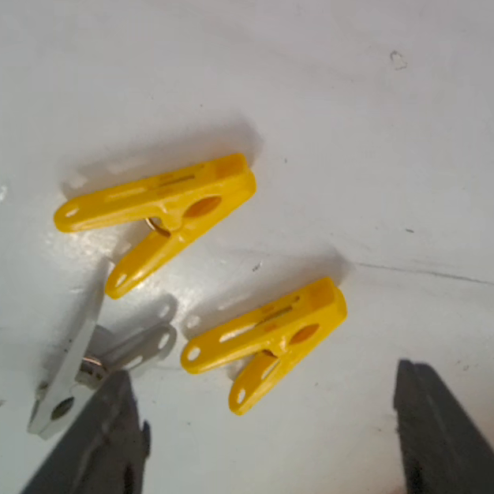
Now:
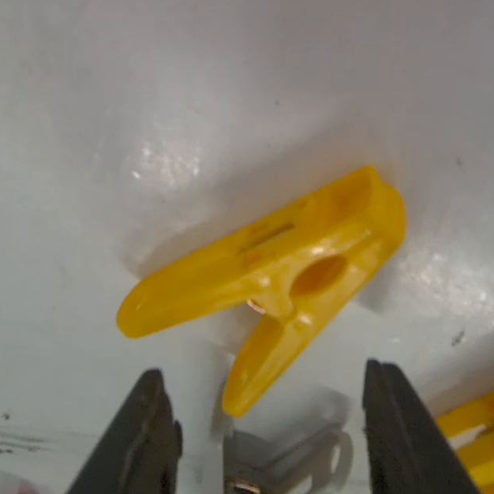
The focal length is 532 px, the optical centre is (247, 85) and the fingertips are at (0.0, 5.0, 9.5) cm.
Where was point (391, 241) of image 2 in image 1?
[247, 195]
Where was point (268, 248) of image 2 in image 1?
[175, 186]
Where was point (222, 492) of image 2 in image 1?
[77, 362]
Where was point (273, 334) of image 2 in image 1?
[156, 245]
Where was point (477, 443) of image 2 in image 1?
[255, 328]
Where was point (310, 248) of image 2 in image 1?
[204, 190]
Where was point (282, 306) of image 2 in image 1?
[174, 224]
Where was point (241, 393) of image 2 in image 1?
[118, 287]
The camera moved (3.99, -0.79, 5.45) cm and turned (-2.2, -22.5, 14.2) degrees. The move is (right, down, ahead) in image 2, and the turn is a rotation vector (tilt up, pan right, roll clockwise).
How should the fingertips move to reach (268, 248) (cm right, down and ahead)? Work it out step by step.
Match in image 1: (175, 186)
Lens distortion: small
Corrected for the turn = (175, 186) rotated by (2.2, 22.5, -14.2) degrees = (411, 156)
Shift in x = 411 - 268 = 143 px
Pixels from centre = 411 - 247 = 164 px
Depth = (focal length * move right - pixels from centre * move ahead) / shift = (532 * 3.99 - 164 * 5.45) / 143 = (2122.68 - 893.8) / 143 = 1228.88 / 143 = 8.6 cm
Right of the camera = (x - centre x) * depth / focal length = (268 - 247) * 8.6 / 532 = 0.3 cm
Down from the camera = (y - centre y) * depth / focal length = (248 - 85) * 8.6 / 532 = 2.6 cm
Offset = (right, down, depth) - fingertips = (0.3, 2.6, 8.6) - (0.0, 5.0, 9.5) = (0.3, -2.4, -0.9) cm
Between the fingers? no
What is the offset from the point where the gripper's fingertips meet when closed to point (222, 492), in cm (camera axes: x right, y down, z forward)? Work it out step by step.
Match in image 1: (77, 362)
Lens distortion: small
Corrected for the turn = (77, 362) rotated by (2.2, 22.5, -14.2) degrees = (358, 337)
Shift in y = 337 - 492 = -155 px
Pixels from centre = 337 - 85 = 252 px
Depth = (focal length * move down - pixels from centre * move ahead) / shift = (532 * (-0.79) - 252 * 5.45) / (-155) = (-420.28 - 1373.4) / (-155) = -1793.68 / (-155) = 11.6 cm
Right of the camera: about -0.5 cm
Down from the camera: about 8.4 cm
Offset = (right, down, depth) - fingertips = (-0.5, 8.4, 11.6) - (0.0, 5.0, 9.5) = (-0.5, 3.4, 2.1) cm
Between the fingers? no
